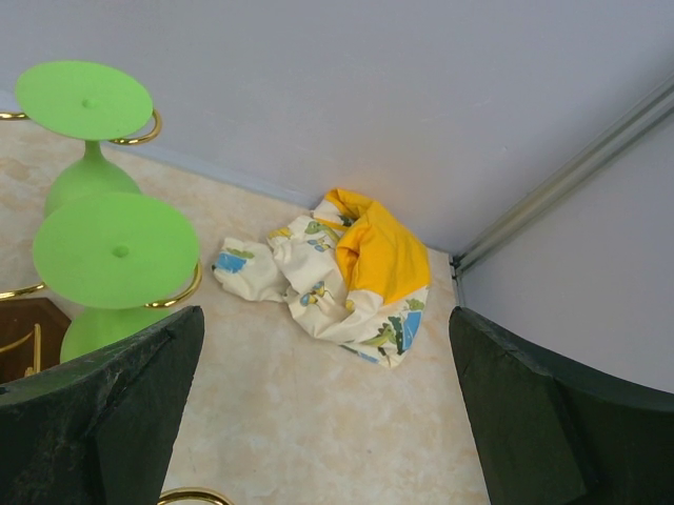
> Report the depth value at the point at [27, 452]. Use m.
About 0.063 m from the camera.
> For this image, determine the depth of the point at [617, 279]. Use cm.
50.2 cm from the camera.
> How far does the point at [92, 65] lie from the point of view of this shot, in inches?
10.8 in.
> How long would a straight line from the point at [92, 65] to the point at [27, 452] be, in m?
About 0.290 m, straight-line.
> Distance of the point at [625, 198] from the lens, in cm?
Roughly 52.0 cm from the viewpoint.
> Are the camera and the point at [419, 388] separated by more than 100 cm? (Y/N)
N.
